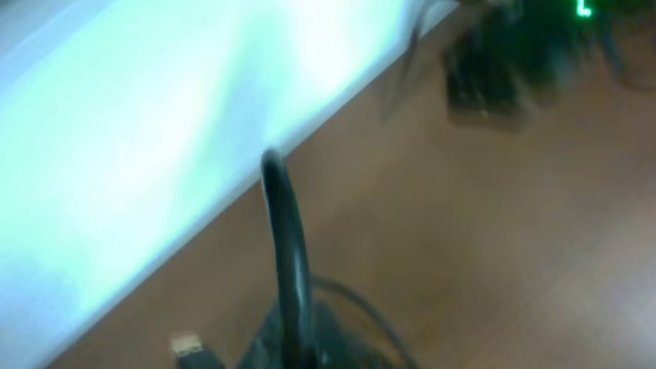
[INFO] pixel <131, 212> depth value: 52.8 centimeters
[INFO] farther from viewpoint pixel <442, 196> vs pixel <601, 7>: pixel <442, 196>
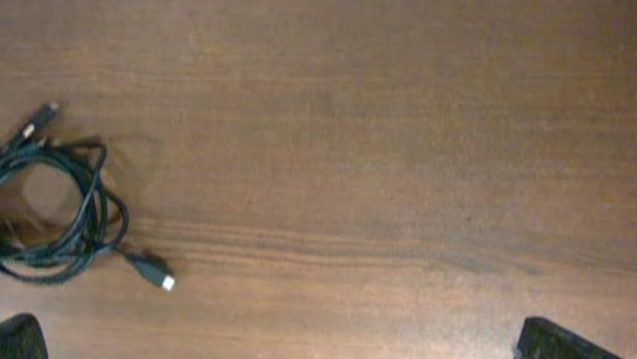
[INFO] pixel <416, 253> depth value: 46.1 centimeters
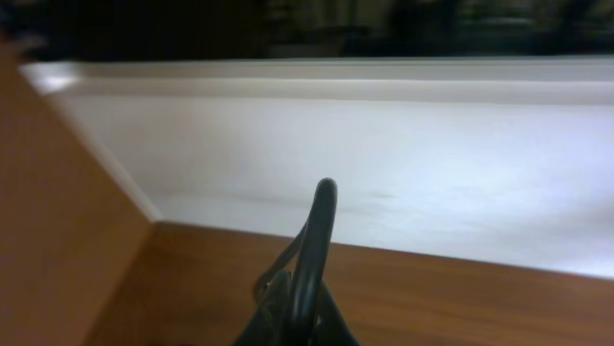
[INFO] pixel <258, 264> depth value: 66.6 centimeters
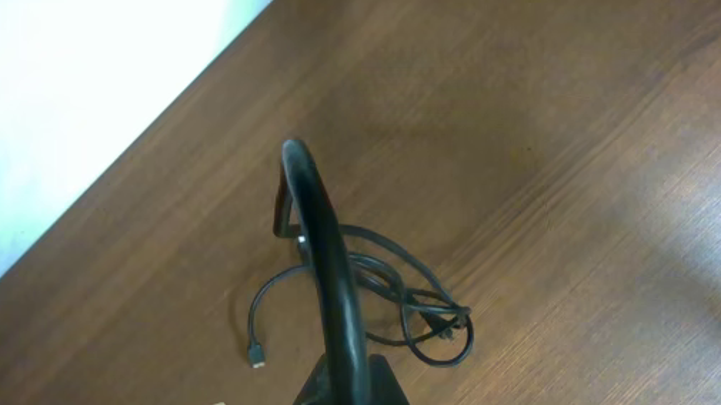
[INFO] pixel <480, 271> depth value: 47.0 centimeters
